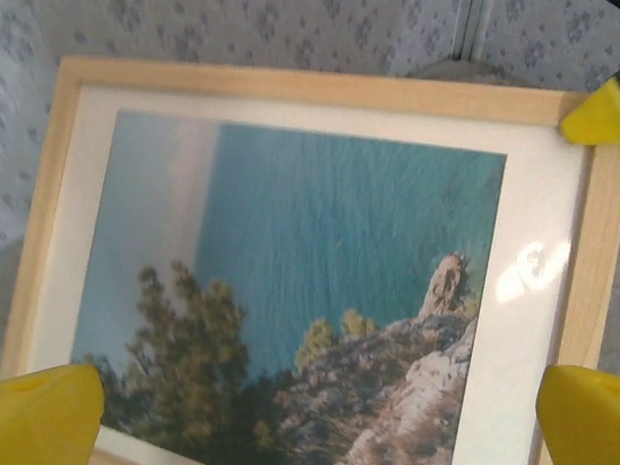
Operator: What depth would a depth sensor at the camera report for the cream mat at (525, 312)? Use a full sentence.
Robot: The camera sees the cream mat at (525, 312) at a depth of 26.2 cm.
Operator: depth of the point at (389, 26)
Use a full sentence.
Robot: Looking through the camera, the point at (389, 26) is about 73.2 cm away.
Operator: Is the camera closer to the point at (441, 0) than to the point at (218, 5)? Reply YES or NO.
Robot: NO
Operator: What depth does the camera see the point at (53, 212) at? Use a full sentence.
Robot: The point at (53, 212) is at a depth of 36.8 cm.
Operator: Which is further into the scene, the point at (280, 210) or the point at (31, 270)? Use a full sentence.
Robot: In this photo, of the point at (280, 210) and the point at (31, 270), the more distant one is the point at (31, 270).
Operator: Compute the depth of the point at (238, 357) in camera coordinates. Use a full sentence.
Robot: The estimated depth of the point at (238, 357) from the camera is 31.3 cm.
